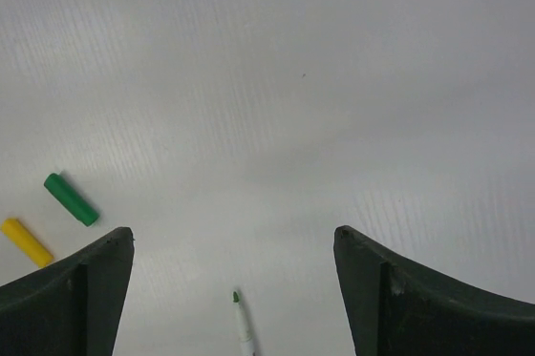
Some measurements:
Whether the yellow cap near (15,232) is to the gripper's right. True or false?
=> False.
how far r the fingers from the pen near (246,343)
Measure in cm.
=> Around 14.3 cm, I'd say.
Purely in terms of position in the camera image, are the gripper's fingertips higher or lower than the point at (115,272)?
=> In the camera image, the gripper's fingertips appear higher than the point at (115,272).
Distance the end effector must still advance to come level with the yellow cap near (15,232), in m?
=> About 0.063 m along the axis.
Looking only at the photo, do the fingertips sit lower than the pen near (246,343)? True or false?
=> False.
